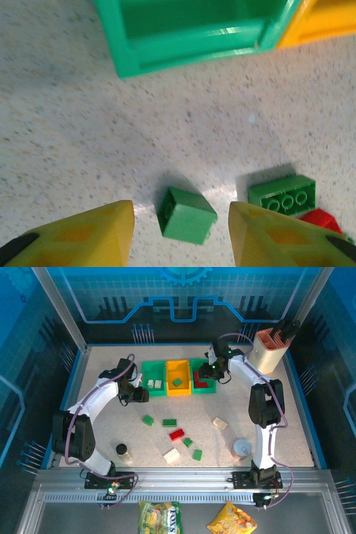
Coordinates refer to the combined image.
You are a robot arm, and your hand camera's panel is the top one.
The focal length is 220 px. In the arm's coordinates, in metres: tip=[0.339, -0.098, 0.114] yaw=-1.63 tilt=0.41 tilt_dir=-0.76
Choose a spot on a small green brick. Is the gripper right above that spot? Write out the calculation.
Small green brick: pixel (186, 215)
Going straight down, the gripper lands at: (150, 153)
Offset right in the picture ≈ 0.024 m
Offset up in the picture ≈ -0.046 m
Picture right, in the arm's axes = (cos(yaw), sin(yaw)) = (cos(-1.63), sin(-1.63)) = (-0.059, -0.998)
Picture up, in the arm's axes = (-sin(yaw), cos(yaw)) = (0.998, -0.059)
Move = offset right * picture right + offset up * picture up = 0.024 * (-0.059, -0.998) + (-0.046) * (0.998, -0.059) = (-0.047, -0.021) m
New position = tip + move = (0.339, -0.098) + (-0.047, -0.021) = (0.292, -0.119) m
Length of the move = sqrt((-0.047)^2 + (-0.021)^2) = 0.051 m
Lined up (within 0.02 m)? 0.051 >= 0.02, so no
